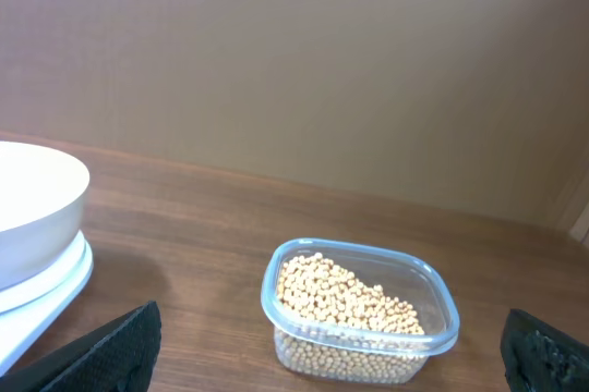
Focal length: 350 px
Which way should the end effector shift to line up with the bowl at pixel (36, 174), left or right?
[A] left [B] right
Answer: [A] left
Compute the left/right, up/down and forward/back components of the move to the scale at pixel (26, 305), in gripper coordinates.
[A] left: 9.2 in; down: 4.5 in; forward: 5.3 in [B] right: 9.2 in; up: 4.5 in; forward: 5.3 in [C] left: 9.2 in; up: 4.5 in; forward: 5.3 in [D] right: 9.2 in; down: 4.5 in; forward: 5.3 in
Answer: [A] left: 9.2 in; down: 4.5 in; forward: 5.3 in
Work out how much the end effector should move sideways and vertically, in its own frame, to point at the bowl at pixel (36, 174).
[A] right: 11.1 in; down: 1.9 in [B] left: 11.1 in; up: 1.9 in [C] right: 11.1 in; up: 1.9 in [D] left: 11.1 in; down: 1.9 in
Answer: [D] left: 11.1 in; down: 1.9 in
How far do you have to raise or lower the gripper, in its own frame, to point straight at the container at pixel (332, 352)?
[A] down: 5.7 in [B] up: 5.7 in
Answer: [A] down: 5.7 in
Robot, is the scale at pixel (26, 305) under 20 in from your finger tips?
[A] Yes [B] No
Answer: [A] Yes
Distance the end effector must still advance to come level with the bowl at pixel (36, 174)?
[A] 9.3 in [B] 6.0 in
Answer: [A] 9.3 in
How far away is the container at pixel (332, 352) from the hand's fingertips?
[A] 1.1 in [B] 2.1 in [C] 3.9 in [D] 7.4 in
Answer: [D] 7.4 in
